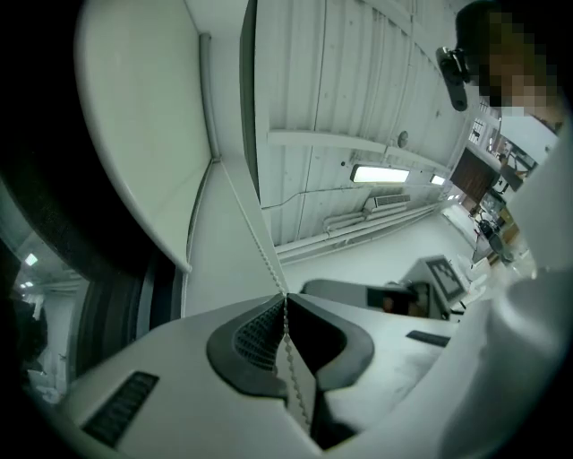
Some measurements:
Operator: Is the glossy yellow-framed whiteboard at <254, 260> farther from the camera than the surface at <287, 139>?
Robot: The camera can't see the glossy yellow-framed whiteboard from here.
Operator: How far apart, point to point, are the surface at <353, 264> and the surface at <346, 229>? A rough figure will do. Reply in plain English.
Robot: As the crow flies, the surface at <353, 264> to the surface at <346, 229> is 0.7 m.
